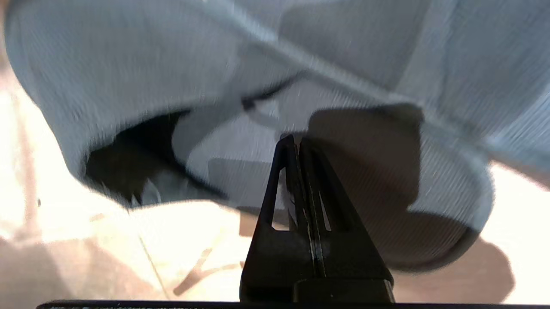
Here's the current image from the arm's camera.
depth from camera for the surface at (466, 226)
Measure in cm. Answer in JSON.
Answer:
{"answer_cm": 12.4}
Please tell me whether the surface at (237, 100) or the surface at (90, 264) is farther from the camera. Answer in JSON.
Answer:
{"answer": "surface at (90, 264)"}
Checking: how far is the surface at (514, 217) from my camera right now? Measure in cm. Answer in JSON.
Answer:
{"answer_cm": 12.0}
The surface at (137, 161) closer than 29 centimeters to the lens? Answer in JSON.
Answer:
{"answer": true}
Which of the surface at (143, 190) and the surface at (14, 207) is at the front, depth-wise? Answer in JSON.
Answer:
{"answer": "surface at (143, 190)"}
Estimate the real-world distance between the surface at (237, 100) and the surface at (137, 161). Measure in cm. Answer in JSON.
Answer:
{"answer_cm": 7.6}
